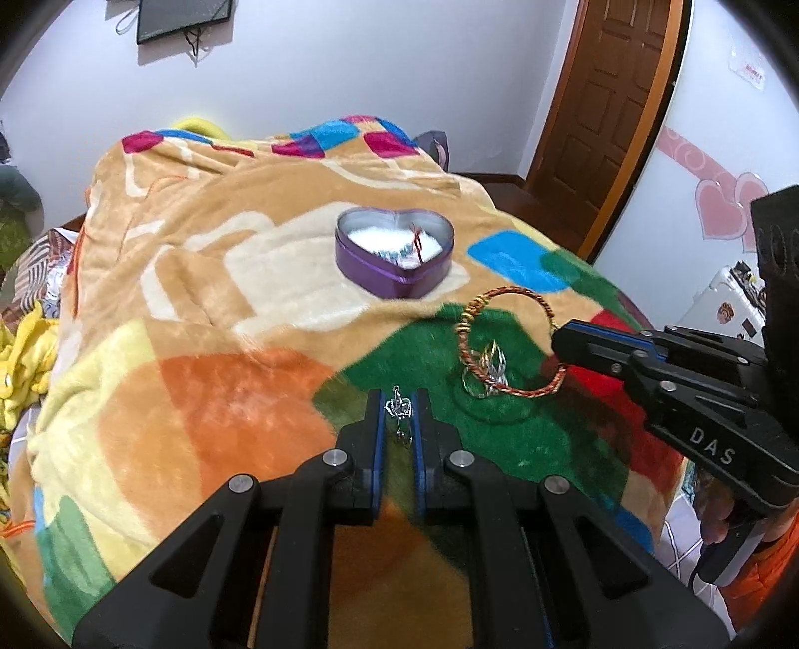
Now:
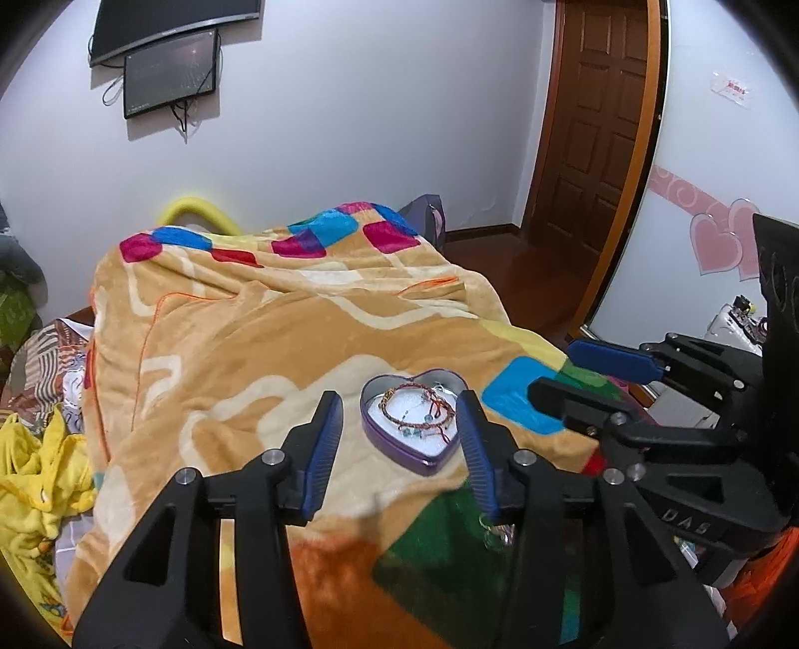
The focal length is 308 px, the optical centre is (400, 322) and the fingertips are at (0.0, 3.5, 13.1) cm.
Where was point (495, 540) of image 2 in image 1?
[477, 385]
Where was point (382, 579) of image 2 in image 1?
[323, 405]
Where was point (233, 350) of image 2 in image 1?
[218, 192]
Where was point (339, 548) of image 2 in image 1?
[279, 363]
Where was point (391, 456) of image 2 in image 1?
[362, 281]
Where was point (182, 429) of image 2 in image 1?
[148, 263]
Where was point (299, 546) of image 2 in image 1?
[232, 357]
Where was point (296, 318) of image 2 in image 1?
[285, 170]
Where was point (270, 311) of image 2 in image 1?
[261, 166]
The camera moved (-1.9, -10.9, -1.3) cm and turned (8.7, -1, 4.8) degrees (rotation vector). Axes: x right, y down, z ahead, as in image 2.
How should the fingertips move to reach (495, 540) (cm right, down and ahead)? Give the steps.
In image 1: (477, 385)
Lens distortion: too large to triangulate
Depth by eye ≈ 18.3 cm
Right of the camera ≈ 7.3 cm
Down from the camera ≈ 16.7 cm
Offset = (right, down, depth) - fingertips = (7.3, 16.7, 18.3) - (0.0, 3.5, 13.1) = (7.3, 13.2, 5.2) cm
Between the fingers? no
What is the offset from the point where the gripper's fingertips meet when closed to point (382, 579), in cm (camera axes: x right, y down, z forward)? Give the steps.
In image 1: (323, 405)
Lens distortion: too large to triangulate
Depth by eye ≈ 15.6 cm
Right of the camera ≈ -1.2 cm
Down from the camera ≈ 17.8 cm
Offset = (right, down, depth) - fingertips = (-1.2, 17.8, 15.6) - (0.0, 3.5, 13.1) = (-1.2, 14.3, 2.5) cm
Between the fingers? no
